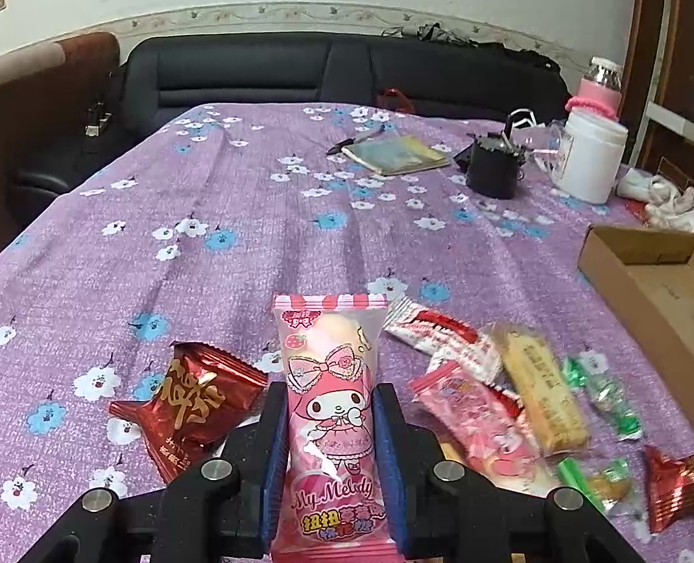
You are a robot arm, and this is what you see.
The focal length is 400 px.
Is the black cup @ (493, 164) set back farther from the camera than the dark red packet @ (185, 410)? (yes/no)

yes

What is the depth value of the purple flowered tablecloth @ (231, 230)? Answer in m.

approx. 0.295 metres

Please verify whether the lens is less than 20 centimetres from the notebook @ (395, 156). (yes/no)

no

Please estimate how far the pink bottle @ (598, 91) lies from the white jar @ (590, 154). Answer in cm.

approx. 14.1 centimetres

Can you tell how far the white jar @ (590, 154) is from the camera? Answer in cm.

approx. 40.2 centimetres

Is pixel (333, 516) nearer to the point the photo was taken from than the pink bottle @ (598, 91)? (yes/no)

yes

